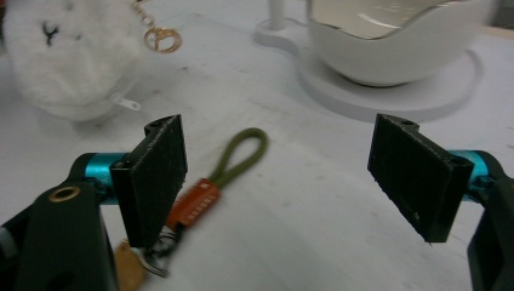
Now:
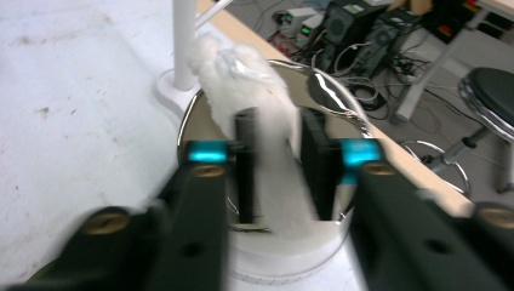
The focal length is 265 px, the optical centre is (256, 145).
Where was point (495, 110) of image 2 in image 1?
out of view
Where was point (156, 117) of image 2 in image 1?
[265, 53]
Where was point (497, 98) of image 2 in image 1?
out of view
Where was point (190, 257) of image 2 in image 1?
on the gripper
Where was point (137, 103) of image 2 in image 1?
[246, 50]
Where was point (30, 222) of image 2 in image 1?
[208, 122]
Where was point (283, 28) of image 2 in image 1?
hidden
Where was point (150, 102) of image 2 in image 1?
[256, 47]
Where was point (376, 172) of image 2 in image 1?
on the gripper
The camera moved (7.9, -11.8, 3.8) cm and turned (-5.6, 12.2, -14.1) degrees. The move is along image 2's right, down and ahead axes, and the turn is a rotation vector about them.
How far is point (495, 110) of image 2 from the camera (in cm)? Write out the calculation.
Match in image 1: out of view, so can't triangulate
Depth ≈ 69.8 cm
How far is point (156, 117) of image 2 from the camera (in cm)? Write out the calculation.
Match in image 1: (265, 53)
Lens distortion: small
With the camera's turn undone = (265, 53) rotated by (5.6, -12.2, 14.1) degrees = (235, 21)
Shift in y = 21 - 117 = -96 px
Pixels from centre = 21 - 145 = -124 px
Depth = (focal length × move down - pixels from centre × move ahead) / shift = (265 × (-11.8) - (-124) × 3.8) / (-96) = (-3127 - (-471.2)) / (-96) = -2655.8 / (-96) = 27.7 cm
